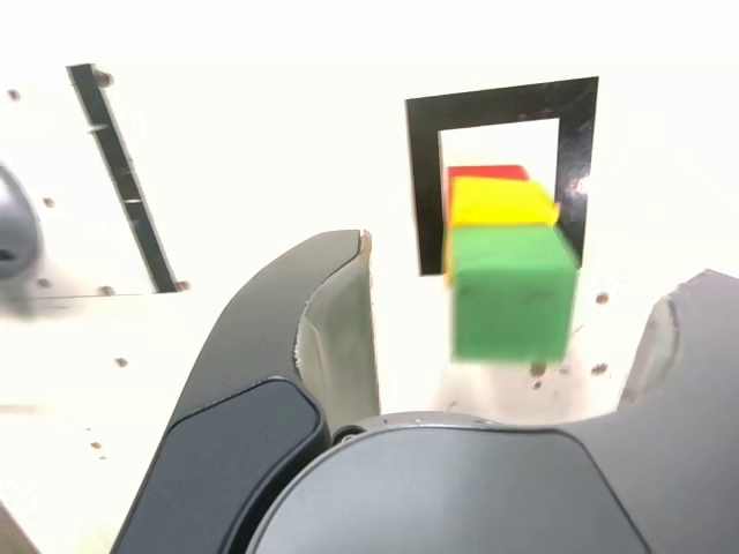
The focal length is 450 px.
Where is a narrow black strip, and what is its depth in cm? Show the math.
Pixel: (125, 178)
Endpoints: (78, 65), (169, 291)
Apparent span = sqrt((169 - 78)^2 + (291 - 65)^2) = 244 px
Physical span: about 14.8 cm
Depth = focal length * physical span / apparent span = 450 * 14.8 / 244 = 27.3 cm
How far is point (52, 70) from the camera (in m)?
0.258
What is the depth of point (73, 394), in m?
0.387
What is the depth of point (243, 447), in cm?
6.6
